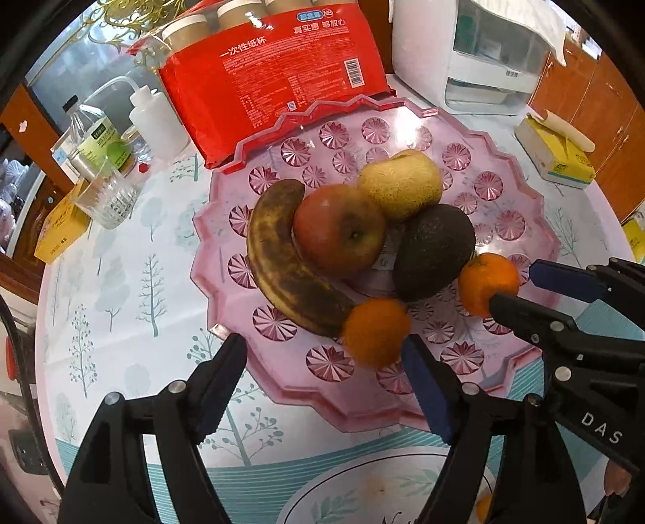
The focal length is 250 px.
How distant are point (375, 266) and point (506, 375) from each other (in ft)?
0.438

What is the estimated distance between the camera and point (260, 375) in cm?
11.6

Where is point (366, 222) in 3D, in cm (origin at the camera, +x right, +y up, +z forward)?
(3.0, 3.4, 15.9)

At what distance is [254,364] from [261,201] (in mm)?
110

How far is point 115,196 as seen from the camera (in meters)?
0.244

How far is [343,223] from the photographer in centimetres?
15.4

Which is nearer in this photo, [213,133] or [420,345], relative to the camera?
[420,345]

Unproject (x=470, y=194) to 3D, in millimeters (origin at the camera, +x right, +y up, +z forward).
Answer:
(140, 74, 193)

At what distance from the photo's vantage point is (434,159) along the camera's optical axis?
0.686ft

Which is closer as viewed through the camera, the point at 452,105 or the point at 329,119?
the point at 329,119

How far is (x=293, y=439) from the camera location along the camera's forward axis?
0.523ft

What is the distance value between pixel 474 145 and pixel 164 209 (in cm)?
35.9

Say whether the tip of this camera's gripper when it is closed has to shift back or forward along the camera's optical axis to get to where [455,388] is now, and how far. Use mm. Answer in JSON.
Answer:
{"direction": "back", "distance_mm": 59}

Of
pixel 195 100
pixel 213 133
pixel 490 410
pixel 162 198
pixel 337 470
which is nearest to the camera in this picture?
pixel 490 410

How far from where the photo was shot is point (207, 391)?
0.239 feet

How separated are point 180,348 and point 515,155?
486 mm

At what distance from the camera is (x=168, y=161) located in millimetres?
305

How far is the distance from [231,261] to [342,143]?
0.518 feet

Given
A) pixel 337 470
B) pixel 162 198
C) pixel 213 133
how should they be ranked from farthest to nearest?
pixel 162 198 → pixel 213 133 → pixel 337 470

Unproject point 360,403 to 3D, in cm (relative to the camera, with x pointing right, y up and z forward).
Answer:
(2.0, -6.5, 11.1)

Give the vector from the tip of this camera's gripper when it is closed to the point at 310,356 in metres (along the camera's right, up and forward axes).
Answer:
(-0.006, -0.014, 0.009)

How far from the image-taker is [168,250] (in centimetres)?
23.7

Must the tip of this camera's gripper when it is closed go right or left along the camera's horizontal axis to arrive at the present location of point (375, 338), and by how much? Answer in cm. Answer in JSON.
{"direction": "right", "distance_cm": 2.8}

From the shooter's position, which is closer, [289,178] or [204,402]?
[204,402]

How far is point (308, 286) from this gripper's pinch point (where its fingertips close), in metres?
0.032

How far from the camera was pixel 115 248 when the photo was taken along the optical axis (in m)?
0.252

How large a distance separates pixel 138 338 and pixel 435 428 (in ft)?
0.877
